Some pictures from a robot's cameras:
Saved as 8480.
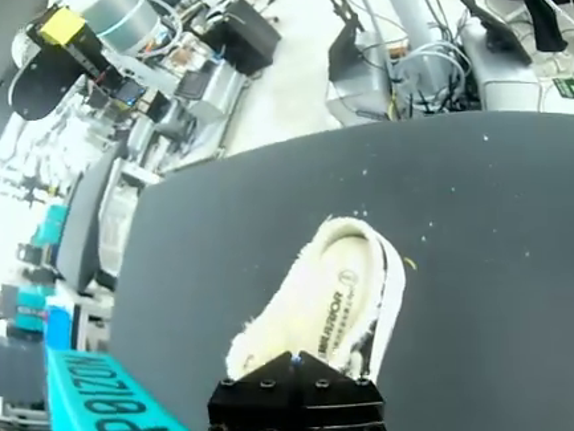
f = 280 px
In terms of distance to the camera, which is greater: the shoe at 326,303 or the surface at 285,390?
The shoe at 326,303.

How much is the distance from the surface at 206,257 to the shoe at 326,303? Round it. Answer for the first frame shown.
22 centimetres.

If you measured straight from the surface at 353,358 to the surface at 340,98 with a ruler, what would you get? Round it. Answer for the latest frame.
96 centimetres.

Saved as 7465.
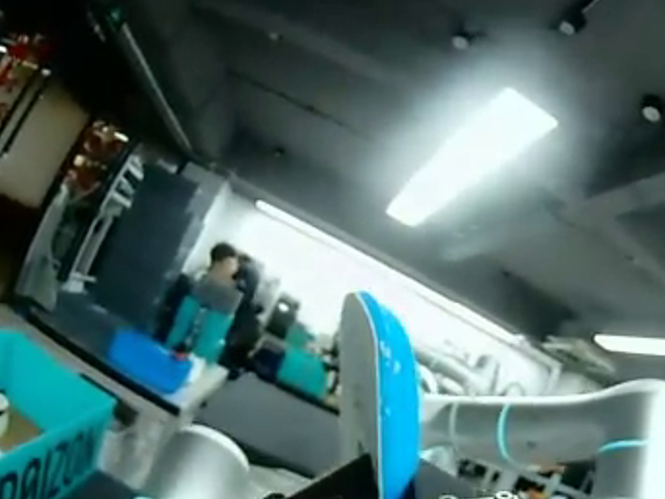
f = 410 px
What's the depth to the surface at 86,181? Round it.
331 centimetres.

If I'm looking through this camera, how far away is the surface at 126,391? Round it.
133 centimetres.

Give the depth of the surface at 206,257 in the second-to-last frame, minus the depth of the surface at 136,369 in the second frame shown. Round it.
-106 centimetres.

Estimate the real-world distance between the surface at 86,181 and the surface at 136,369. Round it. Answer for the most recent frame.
268 centimetres.

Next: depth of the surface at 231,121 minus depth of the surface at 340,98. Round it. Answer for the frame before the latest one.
97 centimetres.

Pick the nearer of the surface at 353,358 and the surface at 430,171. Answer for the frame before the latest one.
The surface at 353,358.

